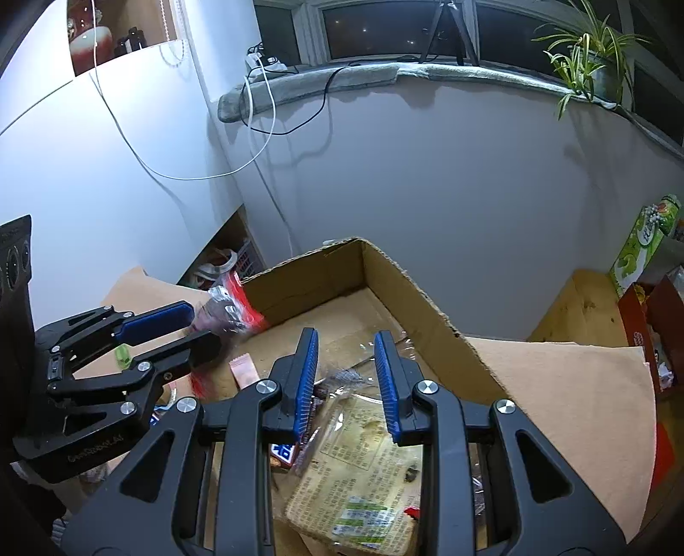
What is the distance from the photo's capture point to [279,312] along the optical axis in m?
0.24

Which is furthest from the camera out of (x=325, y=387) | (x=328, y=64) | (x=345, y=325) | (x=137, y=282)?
(x=328, y=64)

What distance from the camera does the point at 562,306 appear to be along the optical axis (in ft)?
1.82

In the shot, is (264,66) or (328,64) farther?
(328,64)

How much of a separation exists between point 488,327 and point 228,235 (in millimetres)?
897

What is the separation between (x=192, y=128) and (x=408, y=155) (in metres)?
0.49

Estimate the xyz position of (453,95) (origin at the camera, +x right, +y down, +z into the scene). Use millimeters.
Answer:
(197, -313, 366)

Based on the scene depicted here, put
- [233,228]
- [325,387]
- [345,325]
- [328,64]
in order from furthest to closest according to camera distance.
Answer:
[328,64] → [233,228] → [345,325] → [325,387]

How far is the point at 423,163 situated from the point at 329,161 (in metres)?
0.20

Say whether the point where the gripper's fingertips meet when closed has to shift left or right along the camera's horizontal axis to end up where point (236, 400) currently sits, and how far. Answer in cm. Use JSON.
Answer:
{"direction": "left", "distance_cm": 3.4}

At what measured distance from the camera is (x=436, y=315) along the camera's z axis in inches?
6.68

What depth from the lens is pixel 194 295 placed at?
0.30 metres

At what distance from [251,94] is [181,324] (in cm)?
52.8

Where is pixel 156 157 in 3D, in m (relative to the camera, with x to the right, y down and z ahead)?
(-0.389, -0.233, 0.409)

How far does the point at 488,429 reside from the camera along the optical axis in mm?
61

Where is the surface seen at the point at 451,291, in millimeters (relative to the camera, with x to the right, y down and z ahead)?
(308, 60, 709)

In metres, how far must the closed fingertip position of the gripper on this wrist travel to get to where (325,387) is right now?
0.08

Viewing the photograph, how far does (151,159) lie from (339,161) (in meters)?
0.41

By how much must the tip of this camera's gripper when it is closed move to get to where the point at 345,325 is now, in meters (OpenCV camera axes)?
(0.000, 0.014, 0.108)

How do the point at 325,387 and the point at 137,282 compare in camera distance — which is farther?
the point at 137,282

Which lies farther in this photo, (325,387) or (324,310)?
(324,310)

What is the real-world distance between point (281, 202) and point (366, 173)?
0.26m

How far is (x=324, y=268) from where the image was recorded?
0.24 metres

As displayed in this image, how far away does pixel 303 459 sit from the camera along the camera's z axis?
14.0 cm

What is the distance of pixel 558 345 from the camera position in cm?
18.3

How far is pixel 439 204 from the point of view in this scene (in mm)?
538

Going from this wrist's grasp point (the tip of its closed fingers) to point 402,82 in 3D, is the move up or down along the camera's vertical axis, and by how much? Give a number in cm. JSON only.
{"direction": "up", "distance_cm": 37.5}
